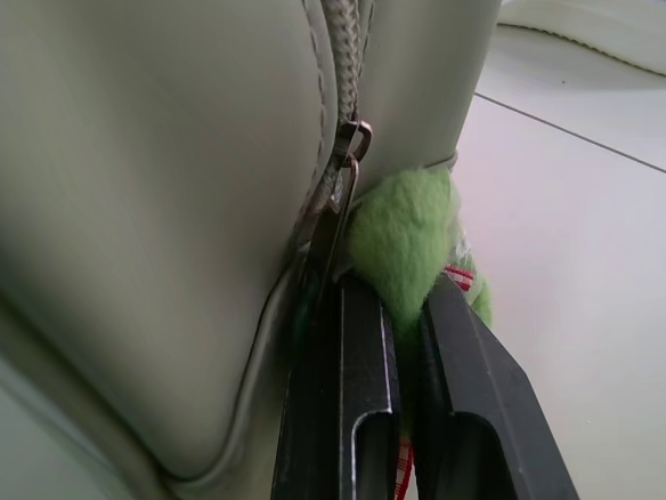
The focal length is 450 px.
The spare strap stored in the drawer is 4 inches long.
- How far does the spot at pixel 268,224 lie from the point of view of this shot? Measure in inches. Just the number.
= 2.7
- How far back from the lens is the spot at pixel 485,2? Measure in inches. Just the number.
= 3.0
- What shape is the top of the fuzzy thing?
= Rounded
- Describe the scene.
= A dark two-fingered gripper reaches in beside a pale, leather-like surface with a zipper and stitched seams. Between its fingers is something fuzzy and green, with bits of red and white checked fabric showing. A smooth white surface with a thin dark line fills the right side.
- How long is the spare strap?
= The spare strap is 4 inches long.
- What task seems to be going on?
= Gripping a soft, fuzzy item
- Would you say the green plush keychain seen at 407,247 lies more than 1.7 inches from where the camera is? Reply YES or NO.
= YES
